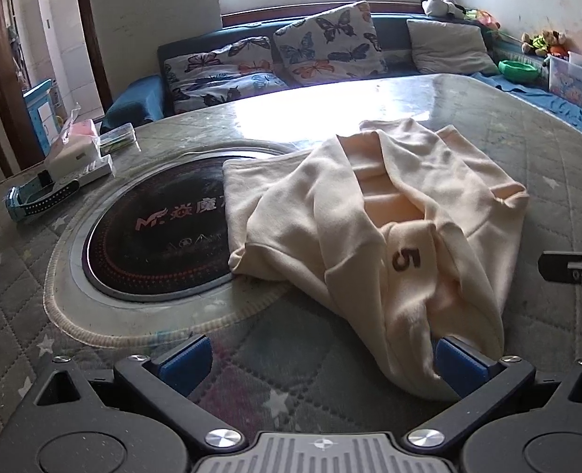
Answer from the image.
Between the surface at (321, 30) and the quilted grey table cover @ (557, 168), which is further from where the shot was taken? The surface at (321, 30) is the farther one.
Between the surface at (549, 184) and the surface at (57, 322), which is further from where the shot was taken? The surface at (549, 184) is the farther one.
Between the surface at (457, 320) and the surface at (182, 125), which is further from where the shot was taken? The surface at (182, 125) is the farther one.
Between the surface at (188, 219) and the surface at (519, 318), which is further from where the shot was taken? The surface at (188, 219) is the farther one.
